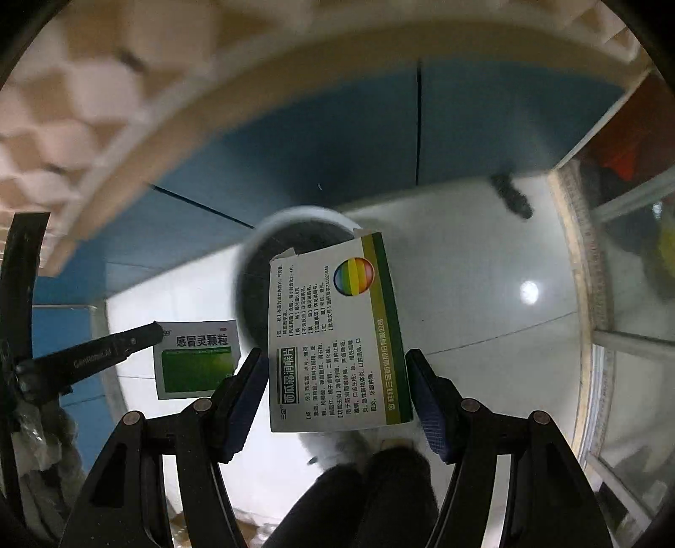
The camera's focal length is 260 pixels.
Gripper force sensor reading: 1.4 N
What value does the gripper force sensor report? 1.4 N
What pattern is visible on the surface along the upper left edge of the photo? A beige and brown checkered pattern
Which is farther from the spot the photo was taken from, pixel 341,224 or the flattened medicine box located at 338,337? pixel 341,224
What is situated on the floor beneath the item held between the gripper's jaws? A round bin with a pale rim
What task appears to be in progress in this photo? The gripper is holding a medicine box above a round bin.
